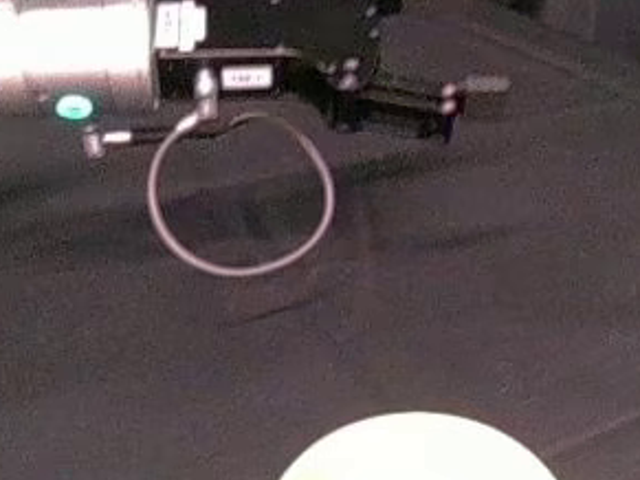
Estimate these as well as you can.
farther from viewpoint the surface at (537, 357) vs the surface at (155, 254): the surface at (155, 254)
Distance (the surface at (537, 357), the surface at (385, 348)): 0.066 m
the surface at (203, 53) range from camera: 0.370 m
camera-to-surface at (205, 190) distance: 0.535 m
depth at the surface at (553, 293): 0.407 m
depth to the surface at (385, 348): 0.382 m
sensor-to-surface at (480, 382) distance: 0.356 m
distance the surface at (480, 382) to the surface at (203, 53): 0.179 m
